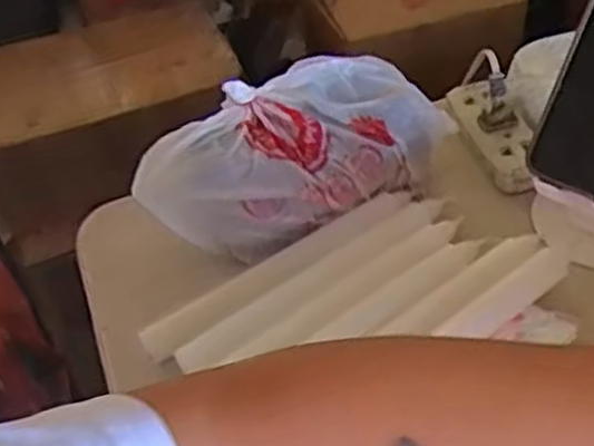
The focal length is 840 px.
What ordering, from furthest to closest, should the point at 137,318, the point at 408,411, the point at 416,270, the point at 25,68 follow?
the point at 25,68
the point at 137,318
the point at 416,270
the point at 408,411

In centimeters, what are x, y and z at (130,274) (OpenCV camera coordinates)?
(-11.5, 3.6, 59.3)

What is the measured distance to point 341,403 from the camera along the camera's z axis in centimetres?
27.2

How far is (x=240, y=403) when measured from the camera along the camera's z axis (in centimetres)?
28.2

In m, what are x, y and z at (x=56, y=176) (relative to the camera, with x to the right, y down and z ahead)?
(-0.351, -0.068, 1.256)

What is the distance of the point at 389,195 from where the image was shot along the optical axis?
0.570 meters

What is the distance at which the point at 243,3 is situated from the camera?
164.8cm

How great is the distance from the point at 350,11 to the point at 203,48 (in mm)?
297

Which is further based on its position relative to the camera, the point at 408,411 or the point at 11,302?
the point at 11,302

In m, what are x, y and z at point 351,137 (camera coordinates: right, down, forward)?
(0.036, -0.056, 0.550)

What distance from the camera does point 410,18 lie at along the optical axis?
1.506 m

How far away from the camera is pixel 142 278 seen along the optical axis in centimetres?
59.0

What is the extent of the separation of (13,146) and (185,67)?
12.02 inches

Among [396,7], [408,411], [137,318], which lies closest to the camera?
[408,411]

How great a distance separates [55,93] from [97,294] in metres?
0.853

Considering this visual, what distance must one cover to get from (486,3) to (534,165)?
3.419 feet

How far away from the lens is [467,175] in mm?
614

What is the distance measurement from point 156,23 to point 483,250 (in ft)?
3.369

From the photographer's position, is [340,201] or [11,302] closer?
[340,201]

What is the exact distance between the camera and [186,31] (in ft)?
4.547

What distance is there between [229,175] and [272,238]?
0.053 meters

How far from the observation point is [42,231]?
4.403 ft

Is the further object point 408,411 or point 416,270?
point 416,270
